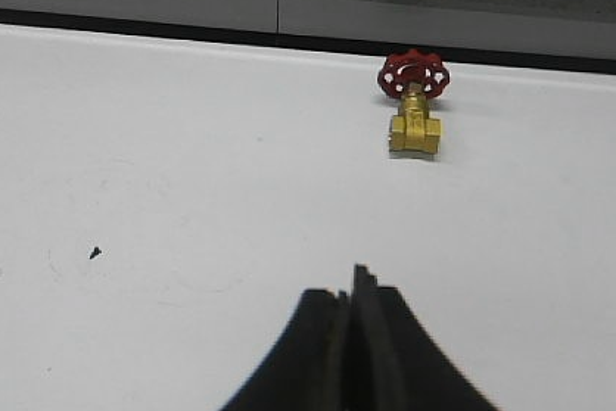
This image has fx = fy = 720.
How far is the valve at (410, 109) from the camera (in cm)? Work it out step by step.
Real span ≈ 7.3 cm
Endpoints: (407, 149), (415, 50)
Span in pixels = √((415 − 407)² + (149 − 50)²) = 99 px
Distance from the camera = focal length × real span / span in pixels = 720 × 7.3 / 99 = 53.1 cm
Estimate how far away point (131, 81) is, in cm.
54.2
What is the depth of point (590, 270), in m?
0.438
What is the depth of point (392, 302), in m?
0.116
